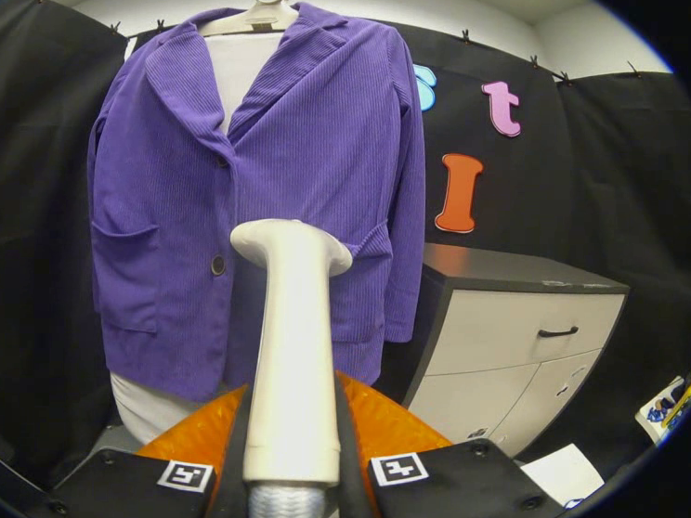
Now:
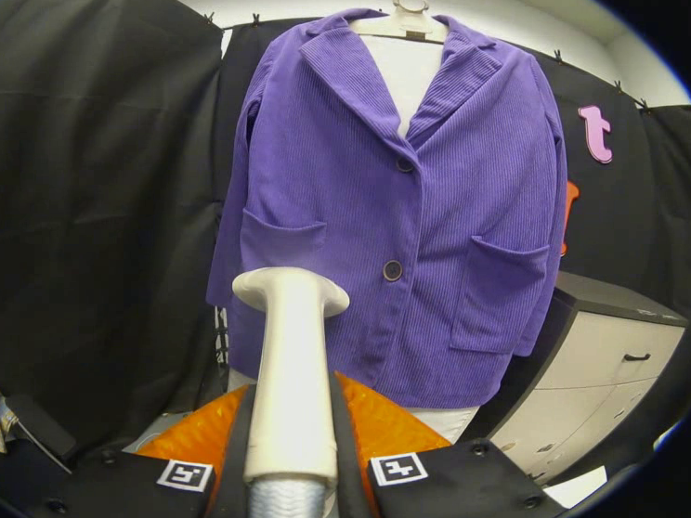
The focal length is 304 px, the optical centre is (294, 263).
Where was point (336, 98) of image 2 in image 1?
[163, 106]
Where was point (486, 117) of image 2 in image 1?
[316, 98]
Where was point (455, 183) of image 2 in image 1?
[276, 171]
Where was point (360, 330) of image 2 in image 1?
[202, 325]
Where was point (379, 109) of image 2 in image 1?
[202, 108]
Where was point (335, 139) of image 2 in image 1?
[162, 145]
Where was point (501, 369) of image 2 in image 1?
[369, 358]
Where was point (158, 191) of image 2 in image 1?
[60, 207]
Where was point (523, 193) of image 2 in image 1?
[359, 171]
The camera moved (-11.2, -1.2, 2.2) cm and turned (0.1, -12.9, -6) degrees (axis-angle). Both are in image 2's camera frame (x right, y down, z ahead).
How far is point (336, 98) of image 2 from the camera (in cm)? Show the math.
Same point in image 1: (163, 106)
Lens distortion: too large to triangulate
Depth ≈ 29.7 cm
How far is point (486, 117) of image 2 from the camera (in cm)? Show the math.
Same point in image 1: (316, 98)
Lens distortion: too large to triangulate
Depth ≈ 26.9 cm
